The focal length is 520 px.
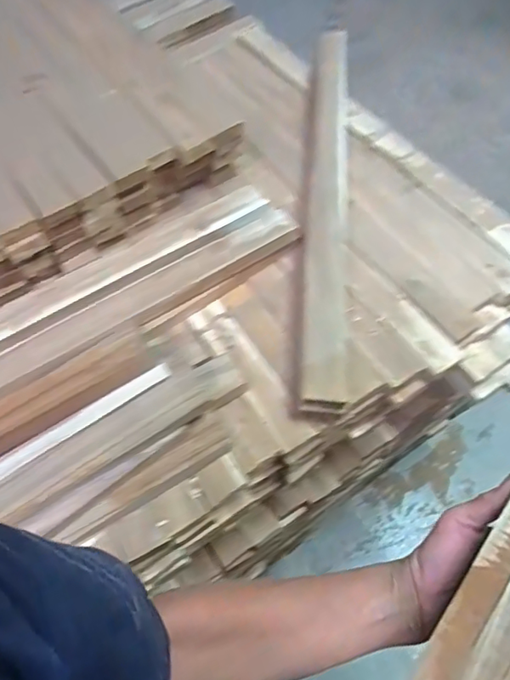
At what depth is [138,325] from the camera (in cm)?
73.0

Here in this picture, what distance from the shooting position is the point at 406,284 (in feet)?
2.594

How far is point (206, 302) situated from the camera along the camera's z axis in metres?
0.771

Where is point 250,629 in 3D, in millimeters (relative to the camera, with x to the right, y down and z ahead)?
(-4, 219, 394)

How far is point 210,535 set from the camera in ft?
2.233

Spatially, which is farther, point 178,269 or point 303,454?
point 178,269

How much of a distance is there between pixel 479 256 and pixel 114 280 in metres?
0.548

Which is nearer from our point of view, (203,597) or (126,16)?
(203,597)

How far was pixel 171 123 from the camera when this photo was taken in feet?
3.134

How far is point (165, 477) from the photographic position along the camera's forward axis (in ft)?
2.041

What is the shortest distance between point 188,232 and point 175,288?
0.107 metres

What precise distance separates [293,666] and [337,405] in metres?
0.301

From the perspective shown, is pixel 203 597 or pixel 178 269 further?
pixel 178 269

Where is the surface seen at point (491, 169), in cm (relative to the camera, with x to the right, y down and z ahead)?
(105.2, -75.7, 231.1)

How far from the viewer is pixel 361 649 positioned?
0.410 m

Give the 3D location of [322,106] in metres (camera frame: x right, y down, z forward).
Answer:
(0.124, -0.429, 0.956)

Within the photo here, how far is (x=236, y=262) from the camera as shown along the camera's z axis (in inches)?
29.65

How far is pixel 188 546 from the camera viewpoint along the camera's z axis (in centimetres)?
65.5

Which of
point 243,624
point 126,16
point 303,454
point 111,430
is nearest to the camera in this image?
point 243,624

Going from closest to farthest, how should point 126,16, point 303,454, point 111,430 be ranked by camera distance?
point 111,430, point 303,454, point 126,16

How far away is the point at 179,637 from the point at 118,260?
1.779ft

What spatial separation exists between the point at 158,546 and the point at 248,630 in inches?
9.39

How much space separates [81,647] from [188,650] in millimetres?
154
